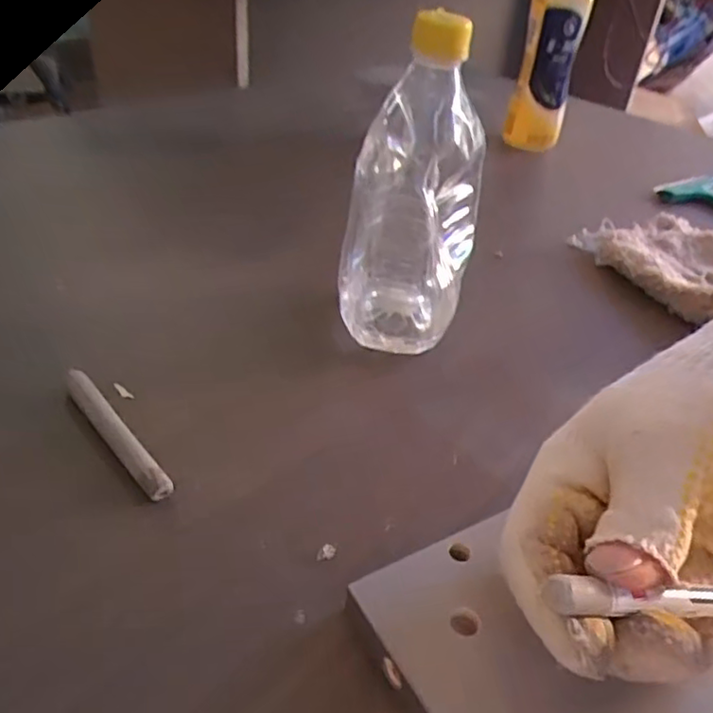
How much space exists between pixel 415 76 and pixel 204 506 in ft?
0.837

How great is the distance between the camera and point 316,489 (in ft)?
1.076

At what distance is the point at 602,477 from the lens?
0.809 ft

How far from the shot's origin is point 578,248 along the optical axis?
1.865 feet

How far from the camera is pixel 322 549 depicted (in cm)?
29.7

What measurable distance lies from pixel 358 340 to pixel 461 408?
0.084 metres

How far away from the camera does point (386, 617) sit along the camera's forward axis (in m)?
0.257

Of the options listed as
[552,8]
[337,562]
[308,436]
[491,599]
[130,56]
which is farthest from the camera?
[130,56]

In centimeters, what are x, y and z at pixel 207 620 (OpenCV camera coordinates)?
(-6.2, 10.9, 27.0)

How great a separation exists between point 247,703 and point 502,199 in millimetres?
663

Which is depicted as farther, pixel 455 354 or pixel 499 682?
pixel 455 354

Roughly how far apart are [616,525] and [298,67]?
103.9cm

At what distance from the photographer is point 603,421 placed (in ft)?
0.809

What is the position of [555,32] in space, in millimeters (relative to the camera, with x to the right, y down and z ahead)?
(219, -357, 719)

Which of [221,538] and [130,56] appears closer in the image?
[221,538]

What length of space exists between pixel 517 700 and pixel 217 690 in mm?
111

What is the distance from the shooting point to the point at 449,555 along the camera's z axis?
282 mm

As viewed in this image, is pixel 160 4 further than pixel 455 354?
Yes

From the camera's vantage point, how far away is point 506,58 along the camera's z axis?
1716mm

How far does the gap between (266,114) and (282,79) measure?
63mm

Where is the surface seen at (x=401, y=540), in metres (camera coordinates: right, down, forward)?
(0.021, 0.086, 0.305)

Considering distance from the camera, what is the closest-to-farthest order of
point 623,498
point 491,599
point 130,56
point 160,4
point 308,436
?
point 623,498 < point 491,599 < point 308,436 < point 160,4 < point 130,56

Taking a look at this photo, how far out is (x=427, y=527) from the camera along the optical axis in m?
0.312
